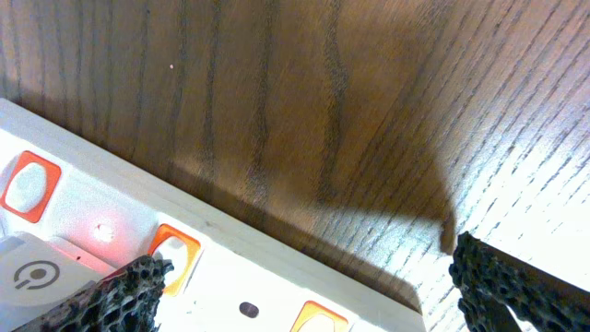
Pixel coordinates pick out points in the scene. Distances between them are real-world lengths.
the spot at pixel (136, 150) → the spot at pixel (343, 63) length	8.1cm
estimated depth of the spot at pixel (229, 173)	10.6cm
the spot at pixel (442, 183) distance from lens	9.2cm
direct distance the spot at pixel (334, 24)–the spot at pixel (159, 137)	7.1cm
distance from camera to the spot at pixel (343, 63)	8.7cm
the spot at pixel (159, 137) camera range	10.7cm
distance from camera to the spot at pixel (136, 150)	11.1cm
